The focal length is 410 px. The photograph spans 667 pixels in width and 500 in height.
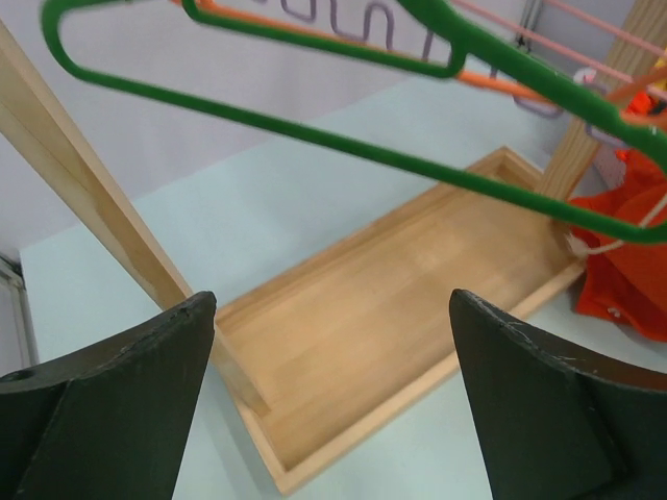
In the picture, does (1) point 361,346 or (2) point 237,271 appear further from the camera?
(2) point 237,271

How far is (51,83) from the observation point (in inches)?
21.90

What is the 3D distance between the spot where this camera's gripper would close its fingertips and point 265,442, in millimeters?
367

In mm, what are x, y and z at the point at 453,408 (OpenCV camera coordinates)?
(147, 195, 509)

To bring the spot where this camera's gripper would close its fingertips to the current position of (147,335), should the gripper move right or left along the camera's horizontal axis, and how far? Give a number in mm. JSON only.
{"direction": "left", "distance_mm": 45}

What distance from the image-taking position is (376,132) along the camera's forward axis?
0.808 meters

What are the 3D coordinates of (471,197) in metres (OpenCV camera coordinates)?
(0.230, -0.096, 0.695)

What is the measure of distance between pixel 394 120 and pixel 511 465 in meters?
0.799

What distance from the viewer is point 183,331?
11.9cm

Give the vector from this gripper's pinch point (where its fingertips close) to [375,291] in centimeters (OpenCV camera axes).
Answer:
(5.9, 3.8, 45.5)

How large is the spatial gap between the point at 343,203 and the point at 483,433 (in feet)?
1.995

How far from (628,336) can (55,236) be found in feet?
2.984

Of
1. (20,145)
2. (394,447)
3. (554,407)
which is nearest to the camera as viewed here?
(554,407)

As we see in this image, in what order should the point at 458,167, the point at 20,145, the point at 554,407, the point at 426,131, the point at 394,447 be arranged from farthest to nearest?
1. the point at 426,131
2. the point at 458,167
3. the point at 394,447
4. the point at 20,145
5. the point at 554,407

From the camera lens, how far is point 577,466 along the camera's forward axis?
2.87 inches

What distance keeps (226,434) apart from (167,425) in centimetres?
44.7

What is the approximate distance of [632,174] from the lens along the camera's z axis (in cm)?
57.4

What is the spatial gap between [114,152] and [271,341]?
0.413 metres

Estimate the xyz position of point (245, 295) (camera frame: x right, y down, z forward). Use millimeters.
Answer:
(-125, 57, 556)

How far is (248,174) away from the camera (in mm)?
761

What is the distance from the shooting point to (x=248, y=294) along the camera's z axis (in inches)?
21.93

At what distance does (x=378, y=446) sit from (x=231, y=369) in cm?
23.0

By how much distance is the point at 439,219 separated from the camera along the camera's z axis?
2.209 feet

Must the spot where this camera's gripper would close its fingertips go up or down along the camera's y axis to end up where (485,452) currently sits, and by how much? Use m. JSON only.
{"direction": "down", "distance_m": 0.040}

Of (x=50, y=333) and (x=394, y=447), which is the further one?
(x=50, y=333)

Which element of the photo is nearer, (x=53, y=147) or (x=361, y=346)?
(x=53, y=147)

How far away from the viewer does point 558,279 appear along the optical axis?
54.7cm
